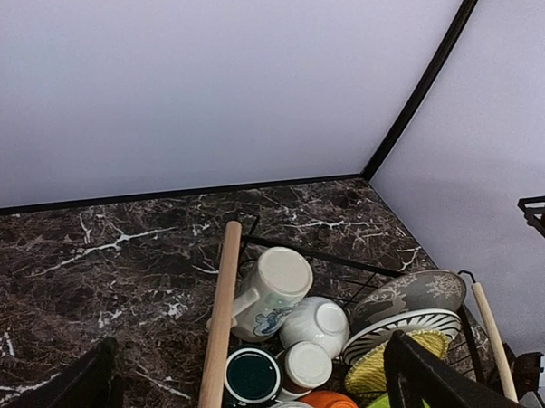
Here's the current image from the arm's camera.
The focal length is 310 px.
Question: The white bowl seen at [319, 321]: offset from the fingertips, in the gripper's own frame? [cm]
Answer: right by 10.1 cm / down by 25.7 cm / forward by 24.6 cm

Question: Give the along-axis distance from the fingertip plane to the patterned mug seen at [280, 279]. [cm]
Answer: 22.8 cm

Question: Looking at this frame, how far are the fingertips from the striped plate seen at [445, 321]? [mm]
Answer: 418 mm

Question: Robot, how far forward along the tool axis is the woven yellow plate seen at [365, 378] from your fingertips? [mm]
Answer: 191 mm

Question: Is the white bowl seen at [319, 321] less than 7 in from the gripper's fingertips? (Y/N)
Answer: N

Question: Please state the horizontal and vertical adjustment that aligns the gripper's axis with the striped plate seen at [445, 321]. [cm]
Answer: right by 28.7 cm / down by 23.4 cm

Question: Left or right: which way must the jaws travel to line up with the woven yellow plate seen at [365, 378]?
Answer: right

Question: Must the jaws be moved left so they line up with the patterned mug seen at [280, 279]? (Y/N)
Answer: N

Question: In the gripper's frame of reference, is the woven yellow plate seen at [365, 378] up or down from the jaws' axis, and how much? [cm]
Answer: down by 34.7 cm

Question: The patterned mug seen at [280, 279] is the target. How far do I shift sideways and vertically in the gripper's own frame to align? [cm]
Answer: right by 3.6 cm / down by 15.6 cm

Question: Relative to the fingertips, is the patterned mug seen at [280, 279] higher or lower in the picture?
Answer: higher

